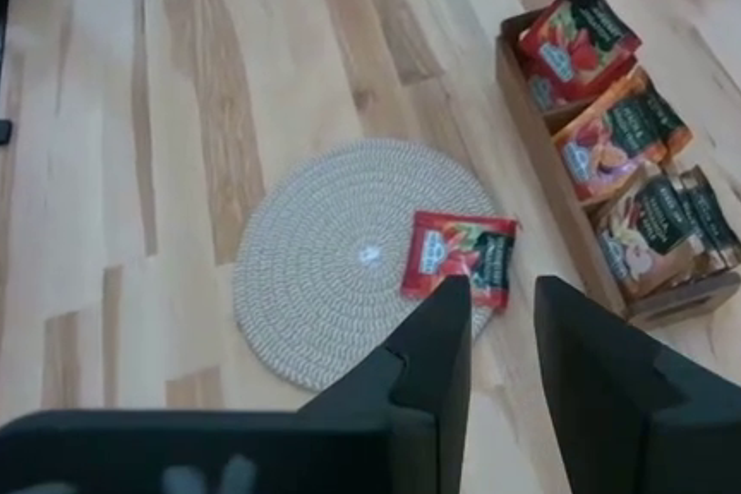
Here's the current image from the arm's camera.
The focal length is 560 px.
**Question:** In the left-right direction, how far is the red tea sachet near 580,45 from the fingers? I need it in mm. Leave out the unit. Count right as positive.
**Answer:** 85

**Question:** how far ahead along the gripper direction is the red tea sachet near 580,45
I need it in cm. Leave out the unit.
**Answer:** 32.7

